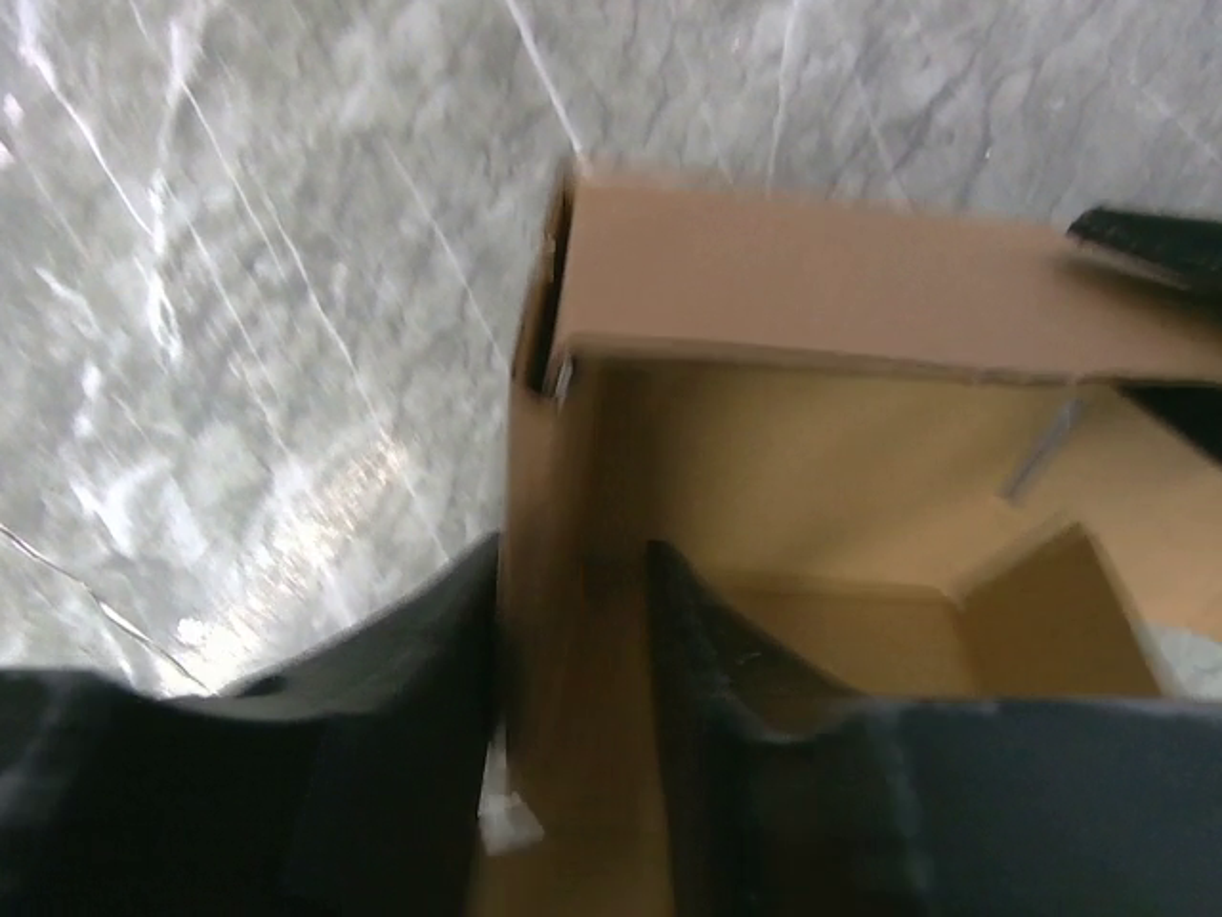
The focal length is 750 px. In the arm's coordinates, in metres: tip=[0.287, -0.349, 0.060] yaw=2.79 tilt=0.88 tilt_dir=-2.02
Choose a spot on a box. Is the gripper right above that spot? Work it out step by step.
Box: at (808, 392)
Going straight down, the gripper lands at: (566, 530)
Offset right in the image ~ 0.050 m
Offset up in the image ~ 0.033 m
Image right, in the arm's axes = (cos(yaw), sin(yaw)) = (cos(2.79), sin(2.79)) = (-0.939, 0.344)
Image up, in the arm's axes = (-sin(yaw), cos(yaw)) = (-0.344, -0.939)
Move = offset right * image right + offset up * image up = 0.050 * (-0.939, 0.344) + 0.033 * (-0.344, -0.939) = (-0.058, -0.014) m
Goal = tip + move = (0.287, -0.349) + (-0.058, -0.014) = (0.229, -0.363) m
Distance to move = sqrt((-0.058)**2 + (-0.014)**2) = 0.060 m
Lined up (within 0.02 m)? 0.060 >= 0.02, so no
